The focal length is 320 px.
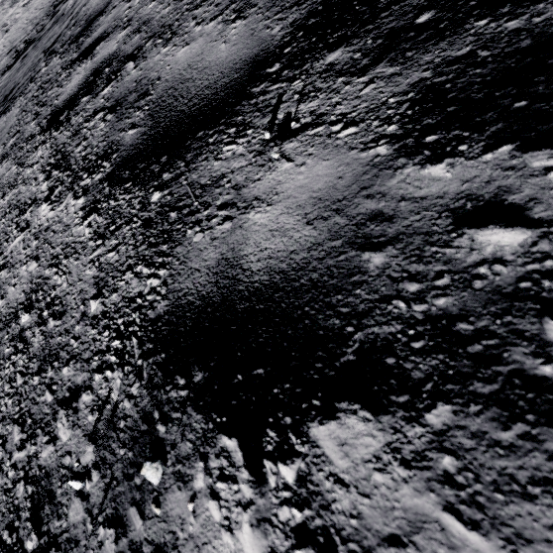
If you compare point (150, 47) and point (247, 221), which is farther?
point (150, 47)

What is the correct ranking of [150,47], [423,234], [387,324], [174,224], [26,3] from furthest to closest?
[26,3], [150,47], [174,224], [423,234], [387,324]

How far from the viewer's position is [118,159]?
5.56 feet

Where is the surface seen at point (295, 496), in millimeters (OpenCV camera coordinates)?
(33, 386, 573)

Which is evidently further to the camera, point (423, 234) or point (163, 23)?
point (163, 23)

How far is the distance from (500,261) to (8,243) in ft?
9.26

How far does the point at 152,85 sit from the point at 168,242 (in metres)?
1.33

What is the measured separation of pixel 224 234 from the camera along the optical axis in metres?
1.01

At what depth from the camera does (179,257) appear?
1.08 m

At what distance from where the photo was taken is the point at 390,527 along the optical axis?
0.48 m

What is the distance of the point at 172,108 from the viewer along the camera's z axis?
1601mm

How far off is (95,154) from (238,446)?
196 centimetres

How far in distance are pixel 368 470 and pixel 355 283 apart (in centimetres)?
35

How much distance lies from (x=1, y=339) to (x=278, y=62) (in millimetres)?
1912

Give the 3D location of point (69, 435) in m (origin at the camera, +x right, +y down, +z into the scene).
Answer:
(-0.67, 0.51, 1.02)

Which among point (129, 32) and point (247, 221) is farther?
point (129, 32)

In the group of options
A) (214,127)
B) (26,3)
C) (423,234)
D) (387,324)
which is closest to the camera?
(387,324)

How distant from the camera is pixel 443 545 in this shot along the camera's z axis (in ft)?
1.46

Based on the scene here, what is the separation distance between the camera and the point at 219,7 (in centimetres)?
185

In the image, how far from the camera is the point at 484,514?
43 cm

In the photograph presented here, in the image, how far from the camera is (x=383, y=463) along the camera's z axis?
1.70 feet

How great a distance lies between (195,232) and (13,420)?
1.06 m

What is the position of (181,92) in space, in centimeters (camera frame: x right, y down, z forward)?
(-50, -97, 163)
